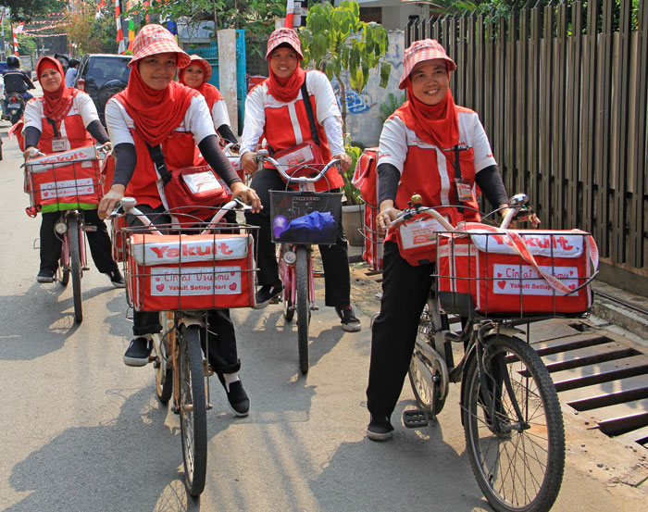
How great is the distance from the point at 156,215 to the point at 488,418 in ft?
6.39

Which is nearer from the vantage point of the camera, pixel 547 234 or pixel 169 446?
pixel 547 234

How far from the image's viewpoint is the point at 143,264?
132 inches

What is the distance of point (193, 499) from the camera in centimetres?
363

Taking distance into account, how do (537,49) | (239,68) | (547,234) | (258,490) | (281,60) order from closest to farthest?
1. (547,234)
2. (258,490)
3. (281,60)
4. (537,49)
5. (239,68)

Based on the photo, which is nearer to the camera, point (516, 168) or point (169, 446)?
point (169, 446)

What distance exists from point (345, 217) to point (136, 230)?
203 inches

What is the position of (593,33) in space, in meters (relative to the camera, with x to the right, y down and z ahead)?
(2.10, -1.73, 6.20)

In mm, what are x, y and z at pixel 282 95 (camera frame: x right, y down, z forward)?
(-309, -1200, 5973)

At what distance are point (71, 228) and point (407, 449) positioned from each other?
3.73m

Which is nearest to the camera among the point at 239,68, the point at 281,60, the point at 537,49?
the point at 281,60

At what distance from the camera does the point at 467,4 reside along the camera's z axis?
11922 mm

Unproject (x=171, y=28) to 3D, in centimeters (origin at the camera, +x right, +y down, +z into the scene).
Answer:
(-365, -545, 1908)

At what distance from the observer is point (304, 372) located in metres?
5.25

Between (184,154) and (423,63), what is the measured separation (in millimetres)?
1573

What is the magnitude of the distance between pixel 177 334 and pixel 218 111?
3603 mm

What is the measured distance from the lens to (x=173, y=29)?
1912 cm

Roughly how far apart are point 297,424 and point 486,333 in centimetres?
137

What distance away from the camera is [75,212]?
6.66 m

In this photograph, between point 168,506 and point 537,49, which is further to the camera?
point 537,49

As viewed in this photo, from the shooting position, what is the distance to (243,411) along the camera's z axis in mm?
4512

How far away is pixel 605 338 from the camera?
569cm

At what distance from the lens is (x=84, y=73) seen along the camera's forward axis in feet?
62.0
